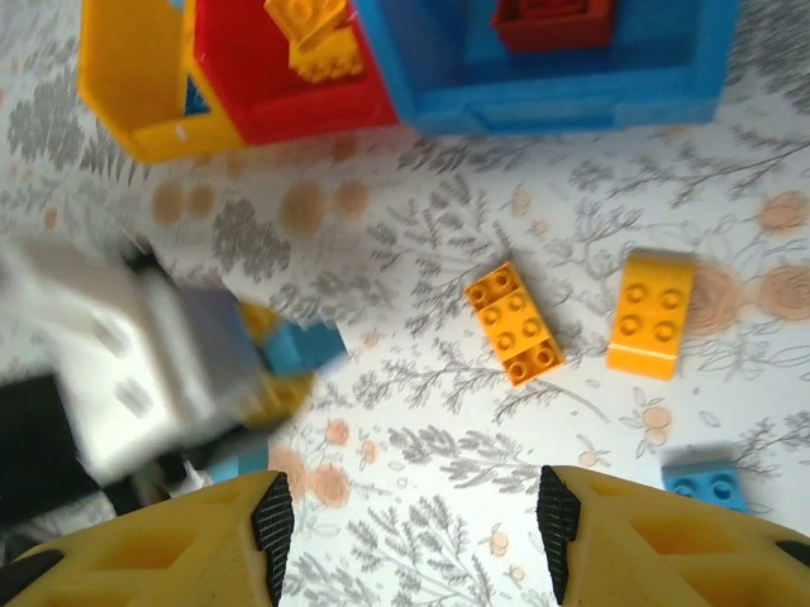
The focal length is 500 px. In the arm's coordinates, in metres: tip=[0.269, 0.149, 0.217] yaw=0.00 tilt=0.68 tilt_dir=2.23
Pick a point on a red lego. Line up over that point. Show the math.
Red lego: pixel (566, 30)
Spot straight below the gripper: (574, 392)
Offset right in the image ≈ 0.009 m
Offset up in the image ≈ 0.193 m
Image right, in the arm's axes = (cos(yaw), sin(yaw)) = (cos(0.00), sin(0.00)) = (1.000, 0.000)
Image up, in the arm's axes = (-sin(yaw), cos(yaw)) = (0.000, 1.000)
Move = offset right × image right + offset up × image up = 0.009 × (1.000, 0.000) + 0.193 × (0.000, 1.000) = (0.009, 0.193) m
New position = tip + move = (0.269, 0.149) + (0.009, 0.193) = (0.278, 0.342) m
Length of the move = √(0.009² + 0.193²) = 0.193 m
Lined up before the move (within 0.02 m)? 0.193 ≥ 0.02, so no
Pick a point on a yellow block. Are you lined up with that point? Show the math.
Yellow block: pixel (656, 283)
Spot straight below the gripper: (574, 392)
Offset right in the image ≈ 0.044 m
Offset up in the image ≈ 0.056 m
Image right, in the arm's axes = (cos(yaw), sin(yaw)) = (cos(0.00), sin(0.00)) = (1.000, 0.000)
Image up, in the arm's axes = (-sin(yaw), cos(yaw)) = (0.000, 1.000)
Move = offset right × image right + offset up × image up = 0.044 × (1.000, 0.000) + 0.056 × (0.000, 1.000) = (0.044, 0.056) m
New position = tip + move = (0.269, 0.149) + (0.044, 0.056) = (0.313, 0.205) m
Length of the move = √(0.044² + 0.056²) = 0.071 m
Lined up (within 0.02 m)? 0.071 ≥ 0.02, so no
